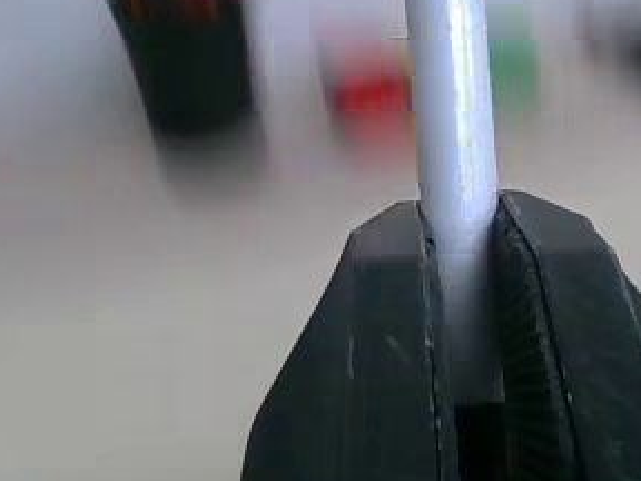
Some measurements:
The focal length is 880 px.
Need to know how much deeper the white marker @ <446, 59> is than the spot at <388, 335>. In m, please. Answer in a sentence.
My estimate is 0.023 m.

How far is the spot at <615, 286> from where the picture was taken? In m, please. Tell me briefly.
0.072 m or so.

Next, the distance between the white marker @ <446, 59> and the spot at <294, 410>. In m, please. Tell me briefly.
Around 0.044 m.

The spot at <372, 237> is how far from the spot at <548, 397>? In m, please. Tell me briefly.
Looks like 0.028 m.

How far off is the spot at <372, 237> from whoever took this picture? In m, please. Tell me briefly.
Maybe 0.087 m.

depth from camera for the spot at <595, 290>
In m, please. Answer in a sentence.
Its depth is about 0.072 m.

Find the depth of the spot at <308, 377>. In m, please. Tell me briefly.
Approximately 0.070 m.

Depth to the spot at <548, 397>, please. In m, please. Tell me briefly.
About 0.065 m from the camera.

